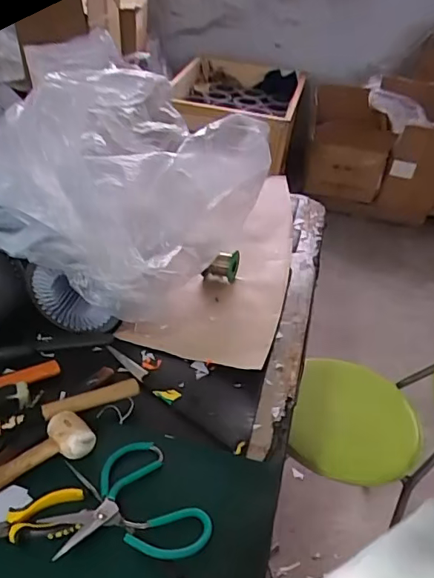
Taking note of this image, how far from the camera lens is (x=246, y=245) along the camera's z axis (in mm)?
1138

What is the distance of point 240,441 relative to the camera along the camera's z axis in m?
0.66

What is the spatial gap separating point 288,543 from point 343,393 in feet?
1.61

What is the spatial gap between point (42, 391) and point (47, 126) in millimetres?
358

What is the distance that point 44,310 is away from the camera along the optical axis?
829mm

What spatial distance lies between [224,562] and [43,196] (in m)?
0.50

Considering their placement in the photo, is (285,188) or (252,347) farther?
(285,188)

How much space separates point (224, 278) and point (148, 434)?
1.419ft

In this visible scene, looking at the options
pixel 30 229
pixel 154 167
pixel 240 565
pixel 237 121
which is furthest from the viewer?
pixel 237 121

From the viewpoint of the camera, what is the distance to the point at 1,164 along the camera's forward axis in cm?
70.8

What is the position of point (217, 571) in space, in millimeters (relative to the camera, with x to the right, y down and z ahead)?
(1, 297, 512)

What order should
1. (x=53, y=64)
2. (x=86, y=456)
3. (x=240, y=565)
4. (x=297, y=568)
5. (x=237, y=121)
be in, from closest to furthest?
(x=240, y=565), (x=86, y=456), (x=237, y=121), (x=53, y=64), (x=297, y=568)

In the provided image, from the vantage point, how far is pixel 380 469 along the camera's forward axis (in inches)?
43.18

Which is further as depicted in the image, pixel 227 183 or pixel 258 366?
pixel 227 183

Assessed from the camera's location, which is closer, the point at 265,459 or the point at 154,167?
the point at 265,459

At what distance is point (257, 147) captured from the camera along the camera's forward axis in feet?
3.09

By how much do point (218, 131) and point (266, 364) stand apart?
1.311 ft

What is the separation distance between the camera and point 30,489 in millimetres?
573

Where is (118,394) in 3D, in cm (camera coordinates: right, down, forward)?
(-13.5, 14.5, 68.4)

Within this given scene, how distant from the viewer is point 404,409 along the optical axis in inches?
49.16

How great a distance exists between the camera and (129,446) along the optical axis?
0.63 m

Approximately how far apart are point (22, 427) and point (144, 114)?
2.111 ft

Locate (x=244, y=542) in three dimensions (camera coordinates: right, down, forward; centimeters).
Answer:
(3.1, 27.9, 54.1)
